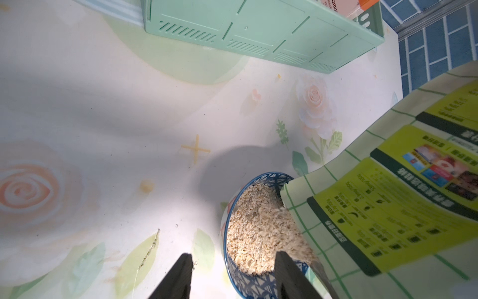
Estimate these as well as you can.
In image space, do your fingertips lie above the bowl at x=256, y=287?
yes
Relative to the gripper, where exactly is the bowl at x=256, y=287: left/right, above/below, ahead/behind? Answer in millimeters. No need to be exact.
right: 25 mm, down: 114 mm, forward: 44 mm
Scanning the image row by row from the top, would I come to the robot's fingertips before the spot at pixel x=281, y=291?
yes
